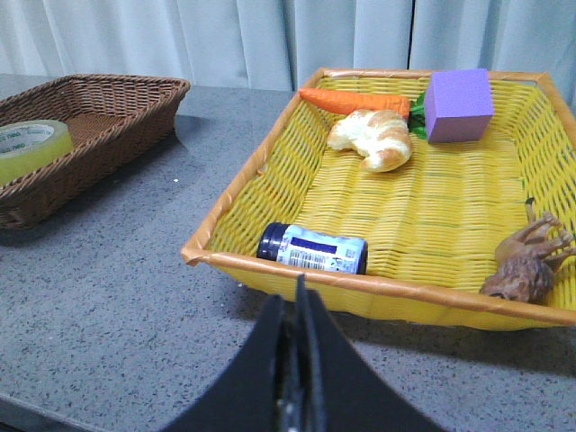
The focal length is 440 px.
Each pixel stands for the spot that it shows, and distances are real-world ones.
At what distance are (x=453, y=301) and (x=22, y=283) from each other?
1.155 ft

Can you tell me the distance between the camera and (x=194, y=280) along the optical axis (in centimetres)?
38.2

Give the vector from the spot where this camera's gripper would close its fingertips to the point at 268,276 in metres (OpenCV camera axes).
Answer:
(-0.014, 0.016, 0.183)

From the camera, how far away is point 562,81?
2.111ft

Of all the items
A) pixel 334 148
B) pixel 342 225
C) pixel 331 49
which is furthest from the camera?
pixel 331 49

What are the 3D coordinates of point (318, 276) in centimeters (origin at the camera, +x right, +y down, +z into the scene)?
(2.1, 4.6, 28.4)

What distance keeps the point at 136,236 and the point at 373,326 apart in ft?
0.813

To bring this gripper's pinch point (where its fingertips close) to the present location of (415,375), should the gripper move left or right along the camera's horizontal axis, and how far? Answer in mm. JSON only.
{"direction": "right", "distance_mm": 82}

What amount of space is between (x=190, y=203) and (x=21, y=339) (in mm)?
205

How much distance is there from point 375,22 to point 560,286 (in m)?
0.498

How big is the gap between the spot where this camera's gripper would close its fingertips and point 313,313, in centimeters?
2.0

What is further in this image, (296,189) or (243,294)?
(296,189)

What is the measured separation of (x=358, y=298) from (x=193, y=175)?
0.309 meters

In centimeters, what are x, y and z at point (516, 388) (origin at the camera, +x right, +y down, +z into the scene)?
(14.5, 11.4, 28.0)

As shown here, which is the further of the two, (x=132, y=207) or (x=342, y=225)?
(x=132, y=207)

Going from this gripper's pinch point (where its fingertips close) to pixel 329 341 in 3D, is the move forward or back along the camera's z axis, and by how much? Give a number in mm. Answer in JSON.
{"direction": "back", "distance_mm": 30}

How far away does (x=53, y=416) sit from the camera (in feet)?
0.926

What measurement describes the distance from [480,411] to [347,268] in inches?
4.58

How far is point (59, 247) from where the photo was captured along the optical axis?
432mm

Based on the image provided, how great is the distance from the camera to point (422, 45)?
0.672 metres

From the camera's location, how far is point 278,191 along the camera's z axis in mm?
439

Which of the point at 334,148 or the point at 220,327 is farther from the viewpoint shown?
the point at 334,148

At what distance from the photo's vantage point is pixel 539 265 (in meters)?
0.301

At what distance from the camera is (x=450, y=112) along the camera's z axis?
0.483 m

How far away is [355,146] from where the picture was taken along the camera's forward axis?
0.510 meters

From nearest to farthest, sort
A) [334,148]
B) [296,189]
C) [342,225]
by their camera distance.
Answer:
1. [342,225]
2. [296,189]
3. [334,148]

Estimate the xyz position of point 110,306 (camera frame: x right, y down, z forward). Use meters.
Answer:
(-0.141, 0.082, 0.361)
